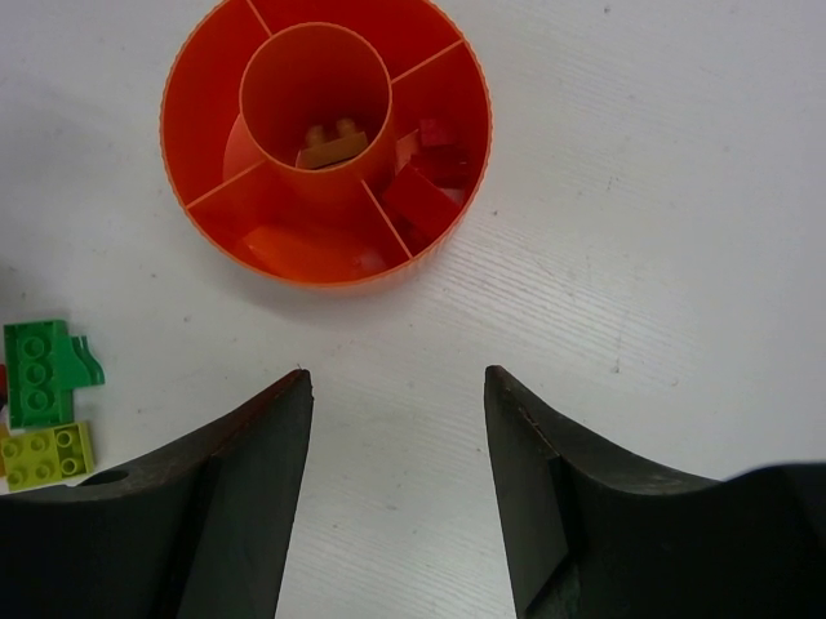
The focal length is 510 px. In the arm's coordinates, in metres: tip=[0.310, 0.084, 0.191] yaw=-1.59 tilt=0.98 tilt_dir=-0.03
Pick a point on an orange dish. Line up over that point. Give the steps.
Orange dish: pixel (323, 267)
Where the gripper would land: (406, 374)
Error right in the picture ~ -0.046 m
Error up in the picture ~ 0.061 m
Picture right, in the arm's axes = (cos(yaw), sin(yaw)) = (cos(-1.59), sin(-1.59)) = (-0.019, -1.000)
Picture up, in the arm's axes = (-sin(yaw), cos(yaw)) = (1.000, -0.019)
Move = error right * picture right + error up * picture up = -0.046 * (-0.019, -1.000) + 0.061 * (1.000, -0.019) = (0.062, 0.045) m
New position = tip + move = (0.310, 0.084) + (0.062, 0.045) = (0.372, 0.129) m
Distance to move = sqrt(0.062**2 + 0.045**2) = 0.077 m
Lined up to begin with (within 0.02 m)? 0.077 >= 0.02, so no
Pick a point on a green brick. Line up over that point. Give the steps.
Green brick: pixel (35, 372)
Where the gripper would land: (406, 374)
Error right in the picture ~ -0.225 m
Error up in the picture ~ 0.004 m
Picture right, in the arm's axes = (cos(yaw), sin(yaw)) = (cos(-1.59), sin(-1.59)) = (-0.019, -1.000)
Picture up, in the arm's axes = (-sin(yaw), cos(yaw)) = (1.000, -0.019)
Move = error right * picture right + error up * picture up = -0.225 * (-0.019, -1.000) + 0.004 * (1.000, -0.019) = (0.008, 0.225) m
New position = tip + move = (0.310, 0.084) + (0.008, 0.225) = (0.318, 0.309) m
Distance to move = sqrt(0.008**2 + 0.225**2) = 0.225 m
Lined up to begin with (within 0.02 m)? 0.225 >= 0.02, so no
